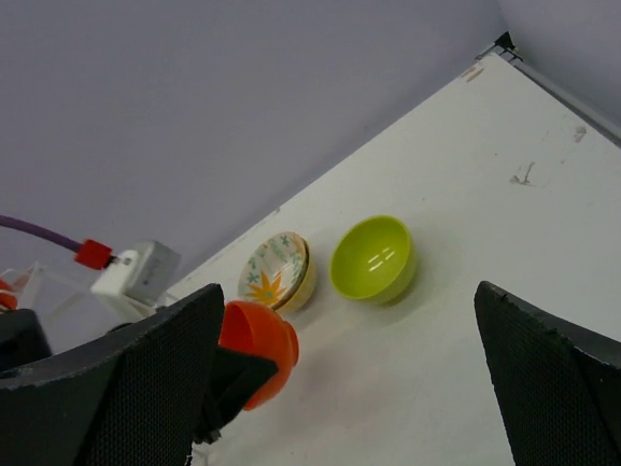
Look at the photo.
Distance from the fingertips to the orange bowl at (254, 330): 27.2 centimetres.
The forward offset of the lime-green bowl at (373, 257) from the gripper's fingertips along the tool axis is 23.5 centimetres.
The lime-green bowl at (373, 257) lies to the gripper's right.
